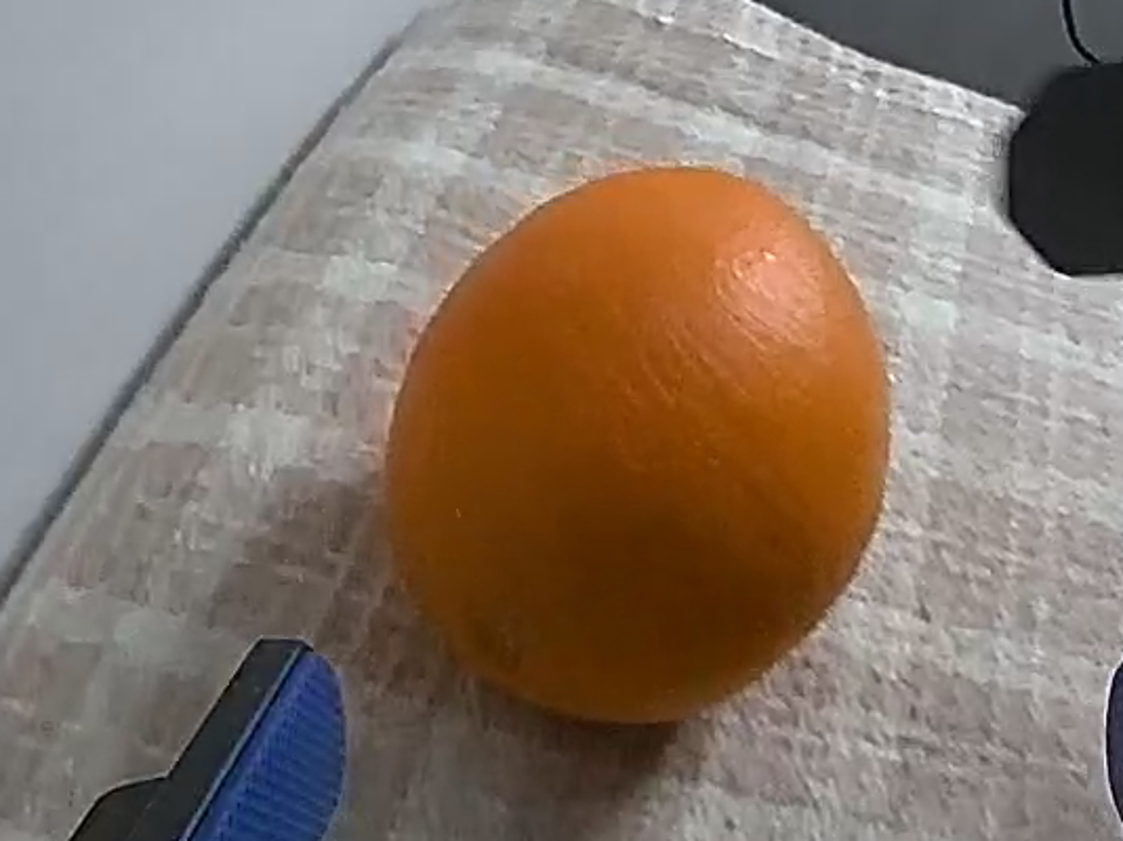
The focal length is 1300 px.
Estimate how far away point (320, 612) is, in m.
0.171
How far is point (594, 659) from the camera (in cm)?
14.8
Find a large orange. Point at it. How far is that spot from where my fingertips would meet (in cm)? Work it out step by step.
Where the fingertips would meet: at (726, 656), depth ≈ 13.1 cm
Large orange: at (640, 432), depth ≈ 14.4 cm
Ahead = object depth − fingertip depth = 14.4 − 13.1 = 1.3 cm
Right of the fingertips ≈ -1.0 cm
Down from the fingertips ≈ -2.2 cm
Distance = √(ahead² + right² + down²) = √(1.3² + (-1.0)² + (-2.2)²) = 2.7 cm
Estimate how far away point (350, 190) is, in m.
0.237
